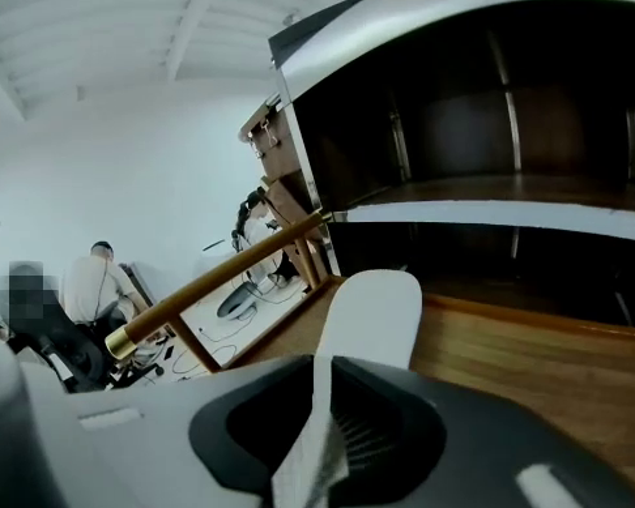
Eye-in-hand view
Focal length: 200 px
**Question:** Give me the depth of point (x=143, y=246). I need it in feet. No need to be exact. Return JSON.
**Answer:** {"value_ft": 6}

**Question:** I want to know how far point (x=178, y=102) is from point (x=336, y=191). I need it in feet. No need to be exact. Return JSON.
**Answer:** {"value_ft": 10}

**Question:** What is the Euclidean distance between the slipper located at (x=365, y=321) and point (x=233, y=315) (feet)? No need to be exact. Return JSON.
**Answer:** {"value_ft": 5}

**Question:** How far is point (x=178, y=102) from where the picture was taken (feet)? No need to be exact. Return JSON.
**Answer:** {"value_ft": 6}

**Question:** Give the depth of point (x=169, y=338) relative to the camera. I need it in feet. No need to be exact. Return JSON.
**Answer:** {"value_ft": 5}

